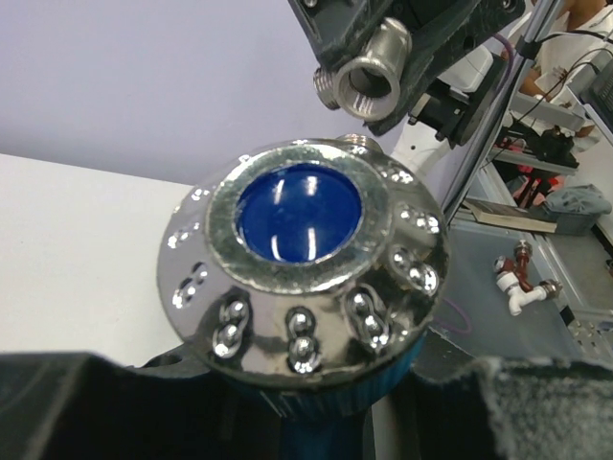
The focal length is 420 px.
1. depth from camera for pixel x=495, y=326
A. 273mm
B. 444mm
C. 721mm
C. 721mm
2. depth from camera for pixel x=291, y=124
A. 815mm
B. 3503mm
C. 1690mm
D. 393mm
A. 815mm
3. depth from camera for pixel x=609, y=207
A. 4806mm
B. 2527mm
B. 2527mm
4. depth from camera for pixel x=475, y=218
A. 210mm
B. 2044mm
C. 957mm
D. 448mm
C. 957mm
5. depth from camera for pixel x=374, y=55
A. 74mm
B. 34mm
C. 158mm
C. 158mm
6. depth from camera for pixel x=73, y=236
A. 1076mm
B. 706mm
B. 706mm
